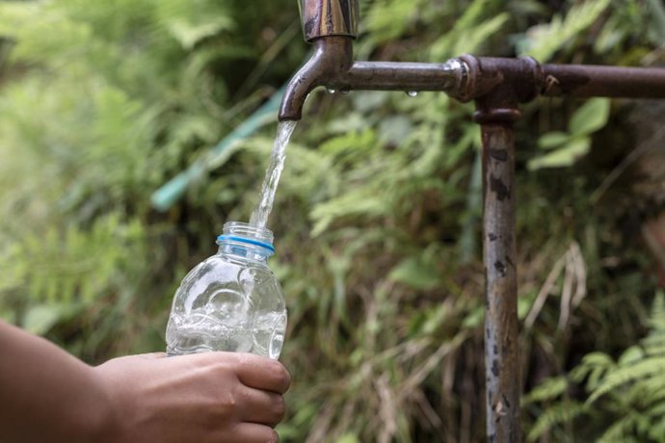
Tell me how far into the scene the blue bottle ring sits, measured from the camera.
24.3 inches
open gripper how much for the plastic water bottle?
2.6 inches
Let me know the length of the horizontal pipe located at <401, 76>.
3.0 inches
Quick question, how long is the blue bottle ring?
1.2 inches
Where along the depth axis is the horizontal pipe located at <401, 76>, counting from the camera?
26.3 inches
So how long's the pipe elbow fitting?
2.4 inches
